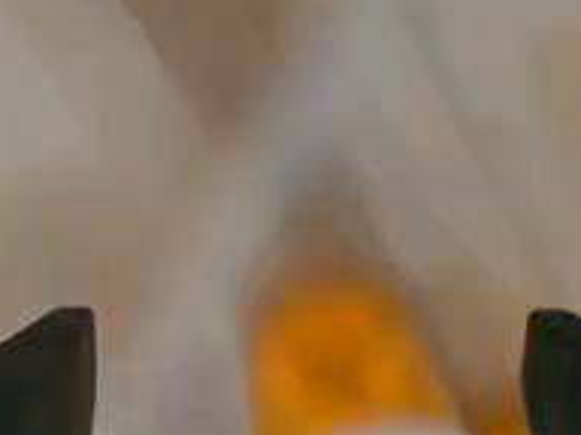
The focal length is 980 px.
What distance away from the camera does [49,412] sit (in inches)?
3.32

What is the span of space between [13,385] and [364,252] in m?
0.153

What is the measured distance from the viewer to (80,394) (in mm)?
96

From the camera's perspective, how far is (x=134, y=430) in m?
0.241

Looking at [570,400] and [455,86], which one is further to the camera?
[455,86]

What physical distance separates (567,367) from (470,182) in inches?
5.17

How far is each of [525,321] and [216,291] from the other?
75 millimetres

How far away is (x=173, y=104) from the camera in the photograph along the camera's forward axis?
210 mm

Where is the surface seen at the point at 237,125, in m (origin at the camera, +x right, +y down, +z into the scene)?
(-0.012, -0.020, 0.214)

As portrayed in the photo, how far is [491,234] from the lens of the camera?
0.231 metres

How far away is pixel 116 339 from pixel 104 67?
65 mm

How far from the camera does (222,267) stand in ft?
0.742

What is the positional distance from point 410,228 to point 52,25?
0.091 m

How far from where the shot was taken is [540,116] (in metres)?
0.222

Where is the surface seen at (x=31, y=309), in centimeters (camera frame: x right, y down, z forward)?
(-6.0, 2.1, 22.6)

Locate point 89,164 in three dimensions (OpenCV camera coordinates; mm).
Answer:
(-44, -12, 213)

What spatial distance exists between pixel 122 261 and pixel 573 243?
10.4 cm

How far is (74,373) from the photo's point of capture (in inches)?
3.62

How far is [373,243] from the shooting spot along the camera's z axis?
0.750ft
